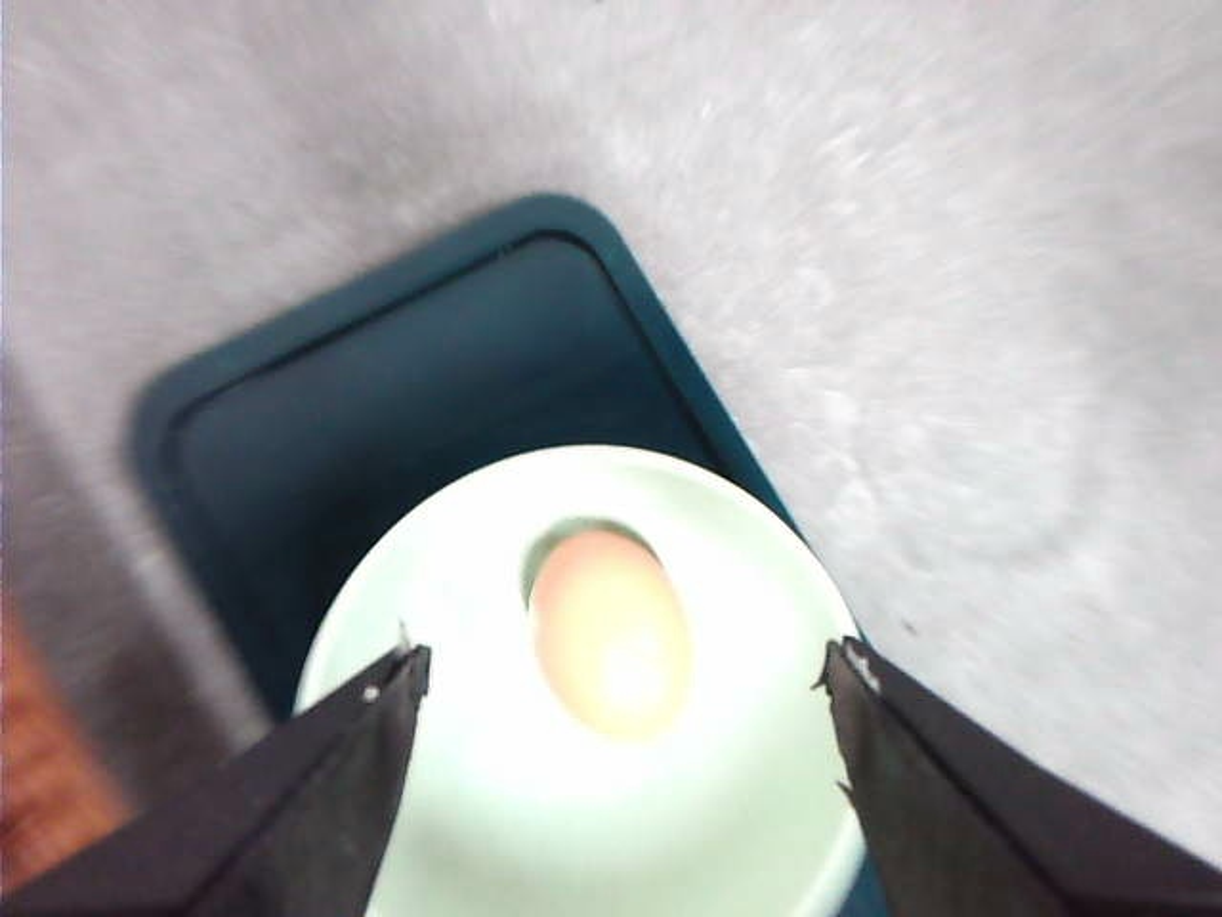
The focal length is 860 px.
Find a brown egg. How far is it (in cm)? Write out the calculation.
Pixel: (613, 644)
Opposite edges: (571, 535), (649, 736)
Apparent span = √((649 − 571)² + (736 − 535)²) = 216 px
True span ≈ 6.2 cm
Depth = focal length × true span / apparent span = 860 × 6.2 / 216 = 24.7 cm
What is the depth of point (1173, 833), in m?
0.28
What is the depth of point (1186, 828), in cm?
28.3
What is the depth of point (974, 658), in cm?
28.6
